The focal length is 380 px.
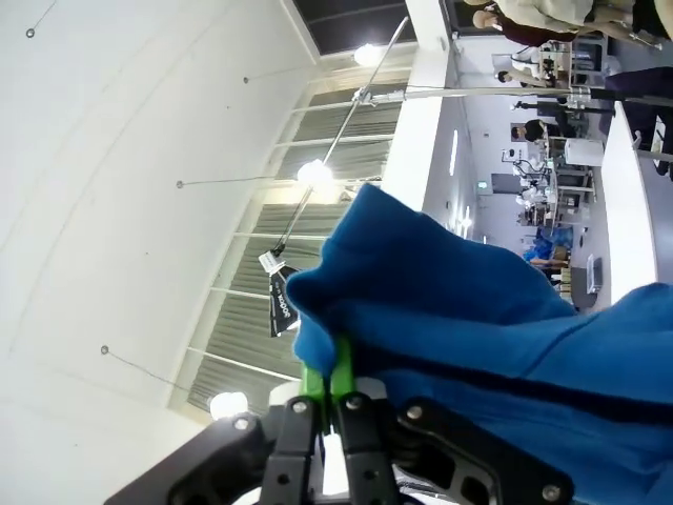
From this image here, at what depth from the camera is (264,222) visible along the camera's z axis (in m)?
5.393

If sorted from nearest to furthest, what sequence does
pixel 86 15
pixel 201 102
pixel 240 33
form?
pixel 86 15, pixel 201 102, pixel 240 33

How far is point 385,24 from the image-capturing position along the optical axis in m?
6.103

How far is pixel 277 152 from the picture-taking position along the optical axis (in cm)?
599.1

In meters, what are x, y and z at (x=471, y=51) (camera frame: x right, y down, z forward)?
(2.713, -4.222, 6.458)

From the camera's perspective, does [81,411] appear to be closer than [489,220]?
Yes

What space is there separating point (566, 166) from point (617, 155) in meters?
4.845

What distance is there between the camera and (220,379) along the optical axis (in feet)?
14.545

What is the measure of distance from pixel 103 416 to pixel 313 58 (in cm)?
698.2

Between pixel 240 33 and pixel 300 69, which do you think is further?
pixel 300 69

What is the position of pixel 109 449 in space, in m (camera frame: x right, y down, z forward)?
(-2.605, 2.157, 3.476)

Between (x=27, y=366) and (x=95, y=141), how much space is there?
2375mm

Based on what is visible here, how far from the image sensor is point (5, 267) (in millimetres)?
2521

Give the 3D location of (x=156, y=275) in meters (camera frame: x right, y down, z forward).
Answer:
(-2.123, 0.147, 4.172)

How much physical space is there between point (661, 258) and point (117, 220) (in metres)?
5.126

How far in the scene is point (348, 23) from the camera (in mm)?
6234

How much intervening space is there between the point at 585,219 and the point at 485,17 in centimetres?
473.6

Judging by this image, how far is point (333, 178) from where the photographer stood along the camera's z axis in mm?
5467

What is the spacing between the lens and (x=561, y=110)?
574.9cm

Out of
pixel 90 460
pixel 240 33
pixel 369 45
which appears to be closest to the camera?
pixel 90 460

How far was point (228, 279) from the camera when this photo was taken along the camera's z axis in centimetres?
505.1

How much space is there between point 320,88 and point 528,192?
14.115ft
